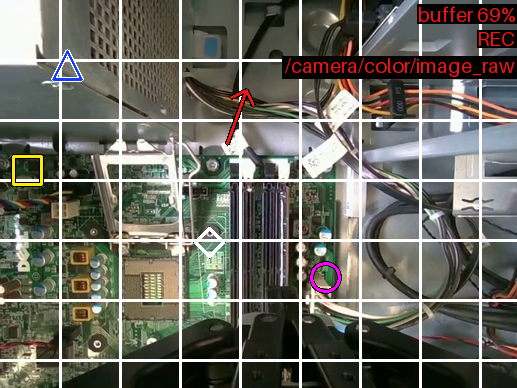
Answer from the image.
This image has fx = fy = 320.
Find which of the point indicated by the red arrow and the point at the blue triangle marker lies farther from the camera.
point indicated by the red arrow
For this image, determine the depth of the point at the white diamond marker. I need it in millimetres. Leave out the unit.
207
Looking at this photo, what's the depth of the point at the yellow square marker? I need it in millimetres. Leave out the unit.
200
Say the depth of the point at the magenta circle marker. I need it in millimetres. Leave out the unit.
209
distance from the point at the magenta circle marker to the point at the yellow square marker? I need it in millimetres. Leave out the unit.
202
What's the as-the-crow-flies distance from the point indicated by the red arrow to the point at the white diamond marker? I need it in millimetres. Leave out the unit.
102
